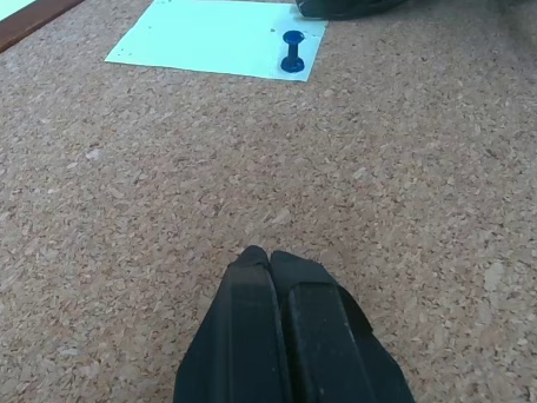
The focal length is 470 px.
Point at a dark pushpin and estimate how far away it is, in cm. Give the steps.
Pixel: (293, 63)
Opposite edges: (292, 31), (292, 72)
Apparent size = 72 - 31 = 41 px
Actual size ≈ 1.3 cm
Distance = focal length × actual size / apparent size = 470 × 1.3 / 41 = 14.9 cm
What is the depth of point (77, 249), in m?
0.118
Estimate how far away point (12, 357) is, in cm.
10.1
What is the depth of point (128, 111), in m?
0.151
